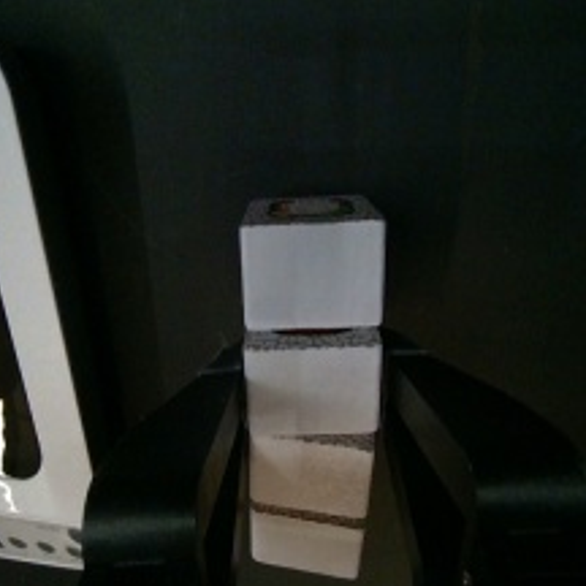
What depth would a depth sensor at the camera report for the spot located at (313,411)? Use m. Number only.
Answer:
0.113
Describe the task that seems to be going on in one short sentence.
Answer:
The gripper seems to be stacking or unstacking white blocks.
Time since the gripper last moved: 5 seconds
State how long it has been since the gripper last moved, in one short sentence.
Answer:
It has been 5 seconds since the gripper last moved.
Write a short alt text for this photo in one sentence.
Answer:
A stack of white blocks stands between two black gripper fingers against a dark background.
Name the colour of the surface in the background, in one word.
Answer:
Black
